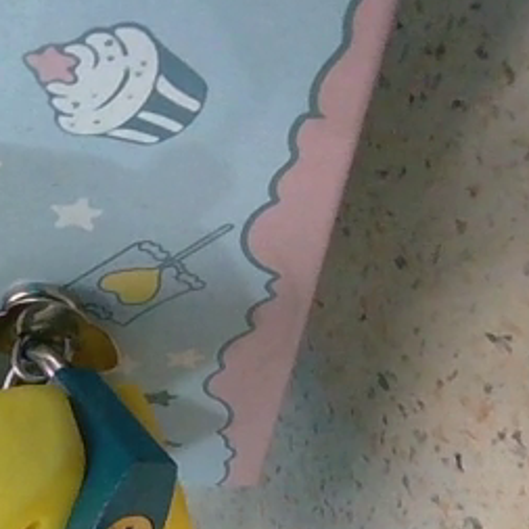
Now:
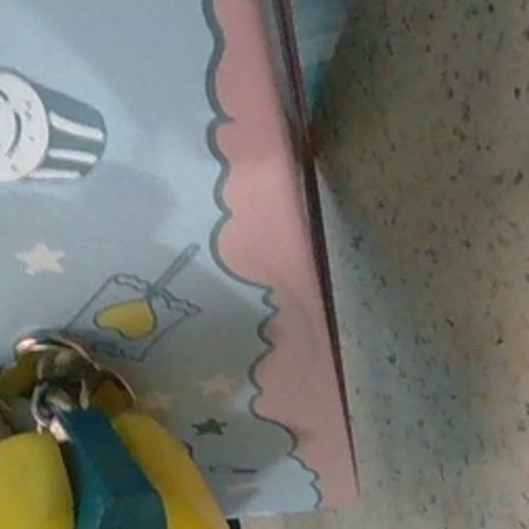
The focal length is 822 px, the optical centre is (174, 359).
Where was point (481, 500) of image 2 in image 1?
[333, 506]
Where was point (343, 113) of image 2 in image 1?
hidden
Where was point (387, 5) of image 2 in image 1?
hidden
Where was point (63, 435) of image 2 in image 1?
moved
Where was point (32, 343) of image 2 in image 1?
moved
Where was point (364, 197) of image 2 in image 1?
hidden
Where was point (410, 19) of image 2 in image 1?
hidden
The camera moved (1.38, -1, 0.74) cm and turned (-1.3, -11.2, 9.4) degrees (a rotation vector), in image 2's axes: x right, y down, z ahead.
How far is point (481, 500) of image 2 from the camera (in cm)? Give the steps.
Match in image 1: (333, 506)
Lens distortion: small
Without the rotation = (333, 506) rotated by (1.3, 11.2, -9.4) degrees = (529, 452)
Disparity in x = 529 - 481 = 48 px
Pixels from centre = 529 - 174 = 355 px
Depth = (focal length × move right - pixels from centre × move ahead) / disparity = (822 × 1.38 - 355 × 0.74) / 48 = (1134.36 - 262.7) / 48 = 871.66 / 48 = 18.2 cm
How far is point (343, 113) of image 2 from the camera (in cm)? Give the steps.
Match in image 1: hidden, so can't triangulate
Depth by eye ≈ 22.0 cm
